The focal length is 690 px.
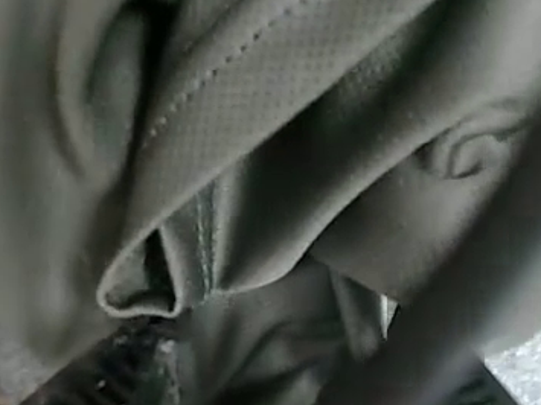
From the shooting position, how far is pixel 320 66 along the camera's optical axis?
0.094 meters

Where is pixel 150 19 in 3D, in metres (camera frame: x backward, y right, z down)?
(-0.105, -0.018, -0.028)

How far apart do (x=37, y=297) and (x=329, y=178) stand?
0.060 metres

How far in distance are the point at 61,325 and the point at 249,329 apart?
0.120 ft

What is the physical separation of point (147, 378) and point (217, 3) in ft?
0.198

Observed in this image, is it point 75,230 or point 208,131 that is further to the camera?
point 75,230

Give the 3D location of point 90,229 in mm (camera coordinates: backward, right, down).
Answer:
(-120, -32, 5)

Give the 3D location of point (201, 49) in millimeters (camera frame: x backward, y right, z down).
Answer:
(-97, -10, -21)

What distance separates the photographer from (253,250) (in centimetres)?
11.7

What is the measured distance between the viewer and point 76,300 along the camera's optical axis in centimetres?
12.9

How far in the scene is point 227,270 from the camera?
119mm

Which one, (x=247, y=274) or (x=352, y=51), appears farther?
(x=247, y=274)

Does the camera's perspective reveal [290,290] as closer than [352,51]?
No

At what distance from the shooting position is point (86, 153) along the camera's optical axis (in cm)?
11.2

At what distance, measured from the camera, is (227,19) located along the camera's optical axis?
9.6cm

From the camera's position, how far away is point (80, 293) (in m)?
0.128

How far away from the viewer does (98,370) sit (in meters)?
0.110

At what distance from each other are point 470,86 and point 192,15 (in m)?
0.041

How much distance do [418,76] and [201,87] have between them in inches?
1.23

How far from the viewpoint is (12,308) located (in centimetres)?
13.0

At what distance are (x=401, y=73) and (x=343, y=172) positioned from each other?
0.017m
